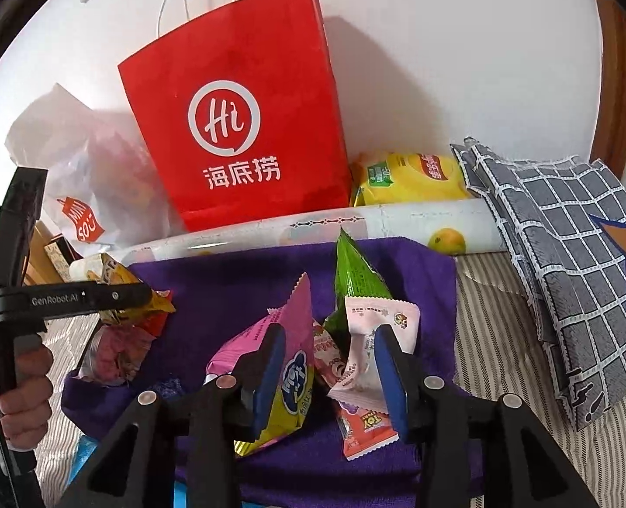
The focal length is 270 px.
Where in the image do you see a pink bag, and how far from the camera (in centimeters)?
[298,330], 14.1 centimeters

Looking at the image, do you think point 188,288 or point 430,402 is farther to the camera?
point 188,288

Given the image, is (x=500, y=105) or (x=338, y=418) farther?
(x=500, y=105)

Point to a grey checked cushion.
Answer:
[578,263]

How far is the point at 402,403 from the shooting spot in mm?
69

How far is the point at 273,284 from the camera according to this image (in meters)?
0.255

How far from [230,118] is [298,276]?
17.1 centimetres

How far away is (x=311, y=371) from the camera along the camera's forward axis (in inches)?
5.91

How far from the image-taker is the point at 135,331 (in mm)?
211

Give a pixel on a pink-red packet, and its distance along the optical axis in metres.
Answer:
(359,428), 0.133 metres

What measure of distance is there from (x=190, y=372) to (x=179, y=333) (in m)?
0.049

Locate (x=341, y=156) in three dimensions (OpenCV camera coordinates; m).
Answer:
(0.027, -0.098, 0.256)

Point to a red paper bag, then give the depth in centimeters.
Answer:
(237, 110), 22.8 centimeters

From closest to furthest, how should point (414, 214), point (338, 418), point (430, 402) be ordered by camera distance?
point (430, 402), point (338, 418), point (414, 214)

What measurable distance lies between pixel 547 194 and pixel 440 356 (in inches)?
9.35

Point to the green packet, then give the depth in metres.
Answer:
[354, 272], 0.182 metres

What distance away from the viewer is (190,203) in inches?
12.46

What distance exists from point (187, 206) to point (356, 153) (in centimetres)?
24.1

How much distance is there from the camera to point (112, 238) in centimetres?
31.5

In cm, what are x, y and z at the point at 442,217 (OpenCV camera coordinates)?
(12.4, -3.6, 23.6)

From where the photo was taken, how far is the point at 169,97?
8.62 inches

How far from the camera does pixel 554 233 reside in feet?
0.595

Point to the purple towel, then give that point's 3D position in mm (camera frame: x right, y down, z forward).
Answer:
(237,288), at (-76, 34, 260)
